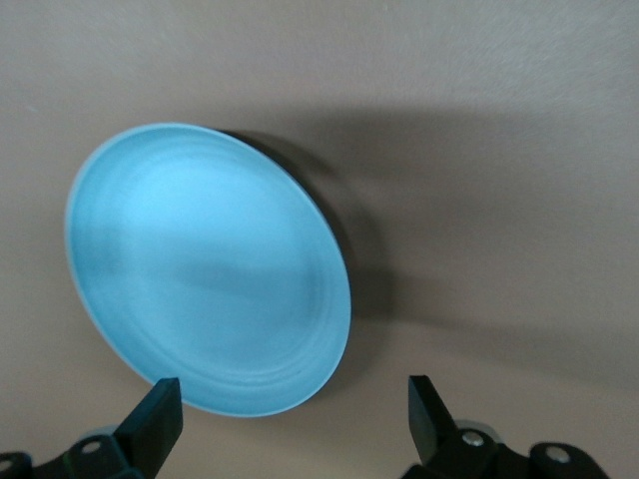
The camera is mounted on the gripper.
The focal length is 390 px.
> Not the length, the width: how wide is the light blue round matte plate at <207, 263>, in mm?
206 mm
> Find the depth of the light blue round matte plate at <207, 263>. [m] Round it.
0.26 m
